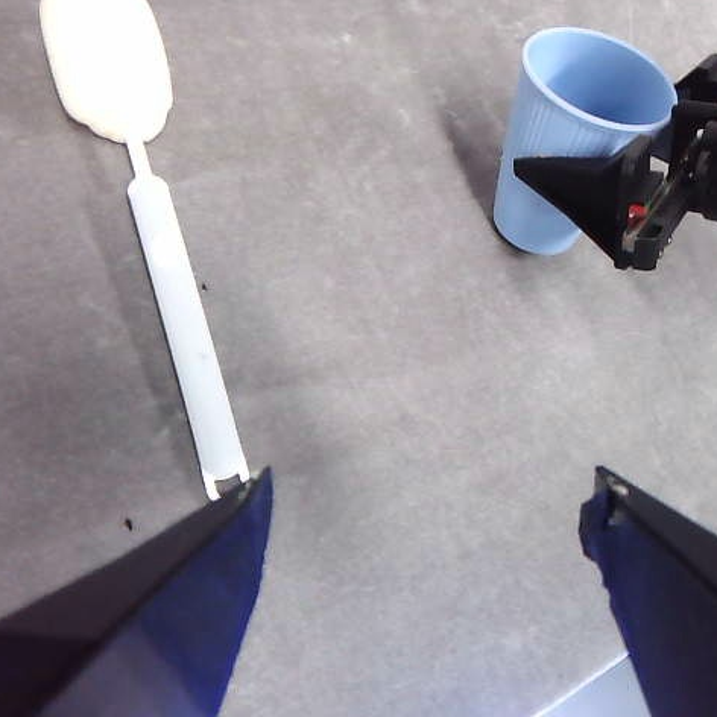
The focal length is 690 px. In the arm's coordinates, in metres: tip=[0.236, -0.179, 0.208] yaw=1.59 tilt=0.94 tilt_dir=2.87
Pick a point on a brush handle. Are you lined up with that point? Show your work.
Brush handle: pixel (180, 307)
Going straight down, the gripper lands at: (265, 635)
Offset right in the image ≈ -0.058 m
Offset up in the image ≈ 0.139 m
Image right, in the arm's axes = (cos(yaw), sin(yaw)) = (cos(1.59), sin(1.59)) = (-0.019, 1.000)
Image up, in the arm's axes = (-sin(yaw), cos(yaw)) = (-1.000, -0.019)
Move = offset right × image right + offset up × image up = -0.058 × (-0.019, 1.000) + 0.139 × (-1.000, -0.019) = (-0.138, -0.061) m
New position = tip + move = (0.236, -0.179) + (-0.138, -0.061) = (0.098, -0.240) m
Distance to move = √((-0.138)² + (-0.061)²) = 0.151 m
Lined up (within 0.02 m)? 0.151 ≥ 0.02, so no
